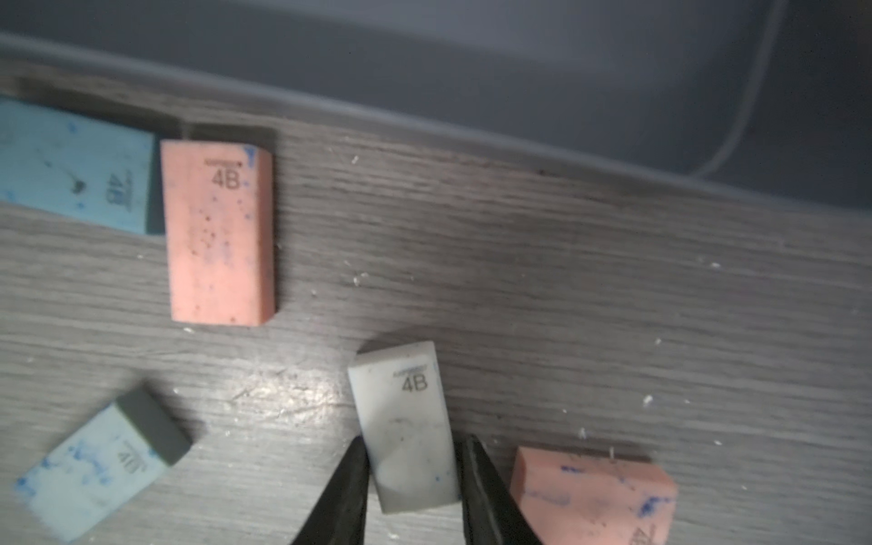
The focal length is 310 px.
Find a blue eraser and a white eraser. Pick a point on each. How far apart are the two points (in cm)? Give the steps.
Blue eraser: at (80, 167), depth ≈ 7.7 cm
White eraser: at (395, 375), depth ≈ 8.2 cm
Difference in the image plane ≈ 9.4 cm
Depth difference = 8.2 − 7.7 = 0.5 cm
Total distance = √(difference in the image plane² + depth difference²) = √(9.4² + 0.5²) = 9.4 cm
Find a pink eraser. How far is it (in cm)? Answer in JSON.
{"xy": [216, 175], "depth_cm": 7.6}
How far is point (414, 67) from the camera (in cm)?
7.7
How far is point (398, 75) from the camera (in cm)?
7.8
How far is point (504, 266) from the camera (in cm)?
8.7
